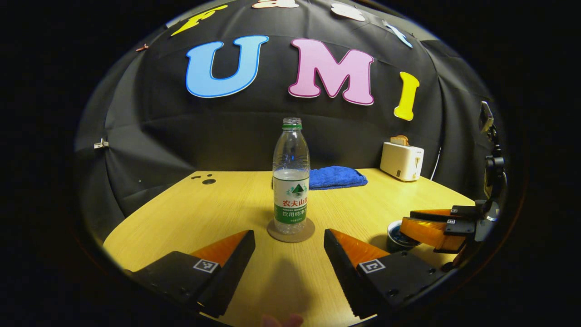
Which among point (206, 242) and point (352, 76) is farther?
point (352, 76)

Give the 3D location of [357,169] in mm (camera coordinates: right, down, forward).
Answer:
(318, 15, 685)

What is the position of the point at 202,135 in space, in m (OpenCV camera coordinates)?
(-0.351, -0.138, 0.477)

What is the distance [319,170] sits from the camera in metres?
0.578

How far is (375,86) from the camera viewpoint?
470 mm

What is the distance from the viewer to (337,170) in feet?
1.846

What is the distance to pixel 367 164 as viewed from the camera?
68.5 cm

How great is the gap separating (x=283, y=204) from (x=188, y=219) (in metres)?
0.252

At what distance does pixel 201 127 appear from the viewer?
1.510 ft

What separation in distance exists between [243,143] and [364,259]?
1.767 feet

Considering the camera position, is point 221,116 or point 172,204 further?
point 221,116

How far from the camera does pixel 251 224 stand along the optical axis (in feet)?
0.958

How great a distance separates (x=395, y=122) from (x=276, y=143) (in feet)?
1.953

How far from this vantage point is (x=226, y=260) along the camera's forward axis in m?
0.083

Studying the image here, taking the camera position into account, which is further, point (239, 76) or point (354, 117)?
point (354, 117)

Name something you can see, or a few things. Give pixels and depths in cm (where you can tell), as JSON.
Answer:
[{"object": "round brown coaster", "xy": [292, 237], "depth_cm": 25.2}, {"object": "dark teacup", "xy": [394, 232]}, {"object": "clear water bottle", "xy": [291, 181]}]

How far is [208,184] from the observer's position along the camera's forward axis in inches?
18.50

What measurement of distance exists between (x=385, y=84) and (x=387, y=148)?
363mm
